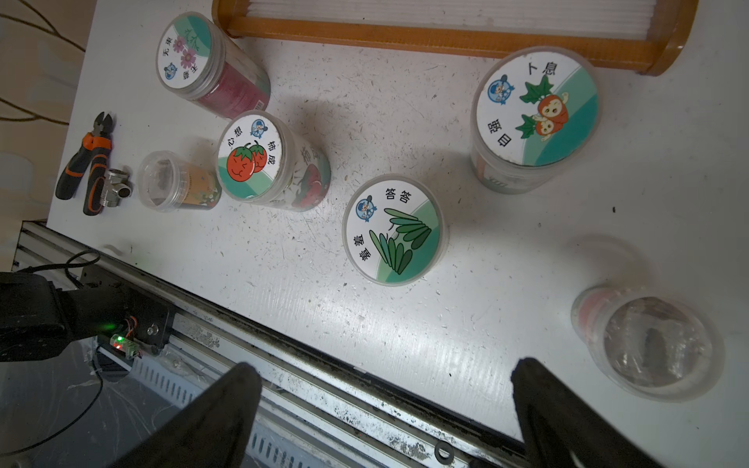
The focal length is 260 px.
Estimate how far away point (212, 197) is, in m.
0.354
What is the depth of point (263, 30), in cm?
34.5
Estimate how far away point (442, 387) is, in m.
0.268
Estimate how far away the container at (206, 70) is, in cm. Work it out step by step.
Real size ≈ 7.9 cm
Opposite edges: (187, 99), (236, 45)
Size in the image = √((236 - 187)² + (99 - 45)²) = 73 px
Distance = focal length · real size / size in the image = 260 · 7.9 / 73 = 28.1 cm
